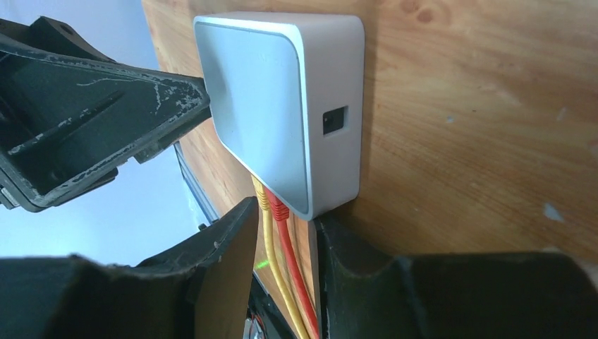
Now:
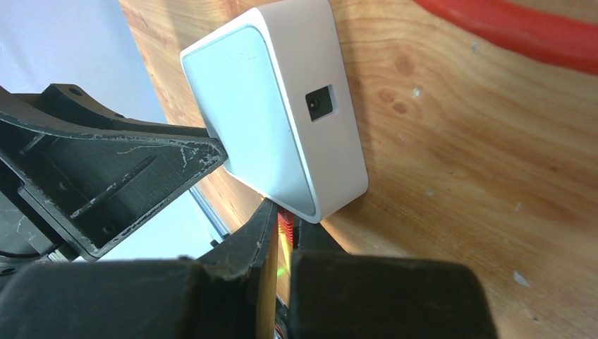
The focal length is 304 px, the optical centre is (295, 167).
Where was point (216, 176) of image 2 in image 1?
[210, 153]
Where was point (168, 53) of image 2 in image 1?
[176, 17]
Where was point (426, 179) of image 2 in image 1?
[448, 103]
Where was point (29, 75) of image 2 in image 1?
hidden
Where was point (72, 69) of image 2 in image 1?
hidden
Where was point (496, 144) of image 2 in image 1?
[543, 33]
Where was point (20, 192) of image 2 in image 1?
out of view
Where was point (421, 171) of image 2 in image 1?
[442, 94]
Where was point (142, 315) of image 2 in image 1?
on the gripper
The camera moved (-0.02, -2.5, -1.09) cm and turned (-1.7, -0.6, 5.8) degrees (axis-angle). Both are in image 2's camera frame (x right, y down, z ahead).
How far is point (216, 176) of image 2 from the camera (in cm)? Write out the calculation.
In image 1: (210, 153)
Lens distortion: small
Corrected for the turn = (210, 153) rotated by (1.7, 0.6, -5.8) degrees = (212, 153)
Shift in y = 153 - 176 = -23 px
Pixels from centre = 153 - 167 = -14 px
Depth = (focal length × move down - pixels from centre × move ahead) / shift = (304 × (-2.5) - (-14) × (-1.09)) / (-23) = (-760 - 15.26) / (-23) = -775.26 / (-23) = 33.7 cm
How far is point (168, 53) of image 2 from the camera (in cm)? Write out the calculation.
In image 1: (176, 17)
Lens distortion: small
Corrected for the turn = (176, 17) rotated by (1.7, 0.6, -5.8) degrees = (163, 19)
Shift in y = 19 - 53 = -34 px
Pixels from centre = 19 - 167 = -148 px
Depth = (focal length × move down - pixels from centre × move ahead) / shift = (304 × (-2.5) - (-148) × (-1.09)) / (-34) = (-760 - 161.32) / (-34) = -921.32 / (-34) = 27.1 cm
